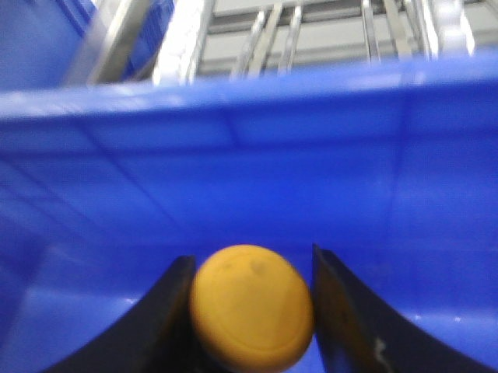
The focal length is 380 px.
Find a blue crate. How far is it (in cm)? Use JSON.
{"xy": [369, 162], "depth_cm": 16.0}
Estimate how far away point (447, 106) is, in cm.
12.8
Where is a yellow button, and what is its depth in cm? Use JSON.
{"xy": [251, 306], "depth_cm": 9.5}
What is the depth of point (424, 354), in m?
0.07
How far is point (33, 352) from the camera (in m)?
0.27
